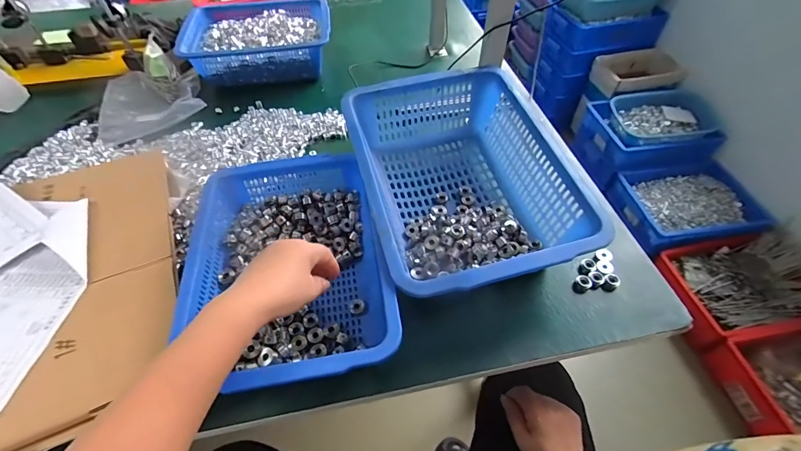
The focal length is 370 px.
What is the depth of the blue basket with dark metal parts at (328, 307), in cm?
47.9
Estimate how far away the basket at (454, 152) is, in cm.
54.3
